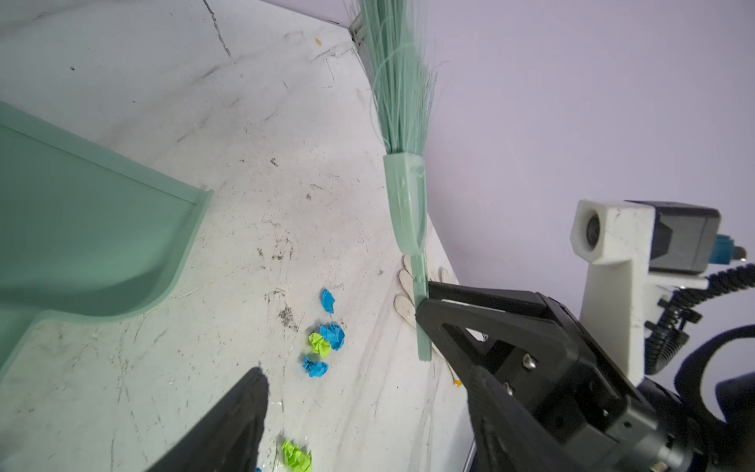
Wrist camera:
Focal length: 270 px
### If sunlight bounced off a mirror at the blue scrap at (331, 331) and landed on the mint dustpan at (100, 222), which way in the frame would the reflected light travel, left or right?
Left

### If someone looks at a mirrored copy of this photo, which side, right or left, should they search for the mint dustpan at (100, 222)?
Right

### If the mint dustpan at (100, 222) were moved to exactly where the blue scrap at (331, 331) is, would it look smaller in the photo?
Yes

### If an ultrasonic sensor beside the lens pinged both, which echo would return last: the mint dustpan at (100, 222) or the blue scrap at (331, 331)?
The blue scrap

